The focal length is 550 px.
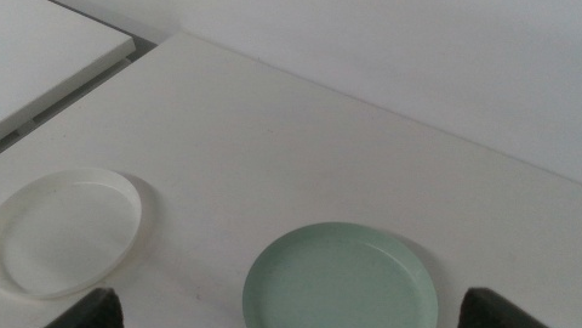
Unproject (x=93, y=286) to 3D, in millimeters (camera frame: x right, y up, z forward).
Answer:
(-211, -131, 576)

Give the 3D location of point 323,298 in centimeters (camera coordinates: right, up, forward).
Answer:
(3.2, -13.5, 55.1)

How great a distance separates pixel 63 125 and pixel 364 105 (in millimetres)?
419

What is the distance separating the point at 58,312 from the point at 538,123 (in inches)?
21.45

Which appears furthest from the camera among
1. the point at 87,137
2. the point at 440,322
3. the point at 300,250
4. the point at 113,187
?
the point at 87,137

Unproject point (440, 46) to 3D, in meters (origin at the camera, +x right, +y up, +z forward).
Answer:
(0.165, 0.129, 0.625)

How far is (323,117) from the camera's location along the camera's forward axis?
73.8 centimetres

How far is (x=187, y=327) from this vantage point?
0.538 metres

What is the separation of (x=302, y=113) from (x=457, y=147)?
203 millimetres

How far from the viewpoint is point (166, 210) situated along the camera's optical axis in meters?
0.643

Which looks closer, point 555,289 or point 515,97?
point 555,289

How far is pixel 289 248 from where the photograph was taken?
591 mm

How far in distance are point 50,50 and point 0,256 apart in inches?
16.13

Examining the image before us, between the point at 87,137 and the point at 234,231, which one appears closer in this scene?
the point at 234,231

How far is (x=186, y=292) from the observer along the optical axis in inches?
22.25

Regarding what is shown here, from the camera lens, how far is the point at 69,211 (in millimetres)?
650

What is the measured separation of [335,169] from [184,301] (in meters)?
0.241

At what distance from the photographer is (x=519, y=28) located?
55.1 cm

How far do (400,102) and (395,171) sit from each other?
4.03 inches

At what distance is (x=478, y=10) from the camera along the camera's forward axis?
0.569m

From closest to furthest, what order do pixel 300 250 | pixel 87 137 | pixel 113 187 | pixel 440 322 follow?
1. pixel 440 322
2. pixel 300 250
3. pixel 113 187
4. pixel 87 137

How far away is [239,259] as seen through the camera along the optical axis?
590mm

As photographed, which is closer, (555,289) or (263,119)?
(555,289)
